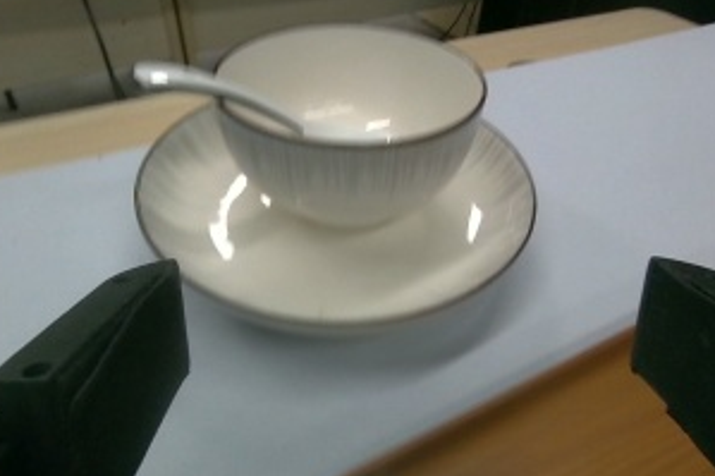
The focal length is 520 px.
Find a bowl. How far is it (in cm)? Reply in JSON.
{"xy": [383, 89], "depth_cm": 26.5}
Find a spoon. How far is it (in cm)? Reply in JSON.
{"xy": [156, 75], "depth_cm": 18.6}
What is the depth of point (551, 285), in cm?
23.8
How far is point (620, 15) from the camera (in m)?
0.563
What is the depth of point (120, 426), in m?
0.070
